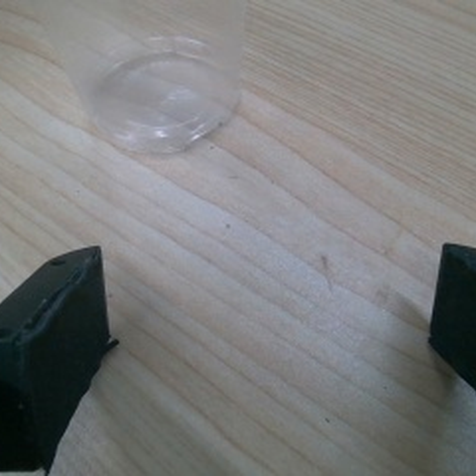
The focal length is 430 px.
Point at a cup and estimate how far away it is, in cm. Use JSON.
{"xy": [149, 52], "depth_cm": 11.5}
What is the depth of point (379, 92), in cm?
14.3
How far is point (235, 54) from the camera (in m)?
0.13
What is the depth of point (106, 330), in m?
0.10
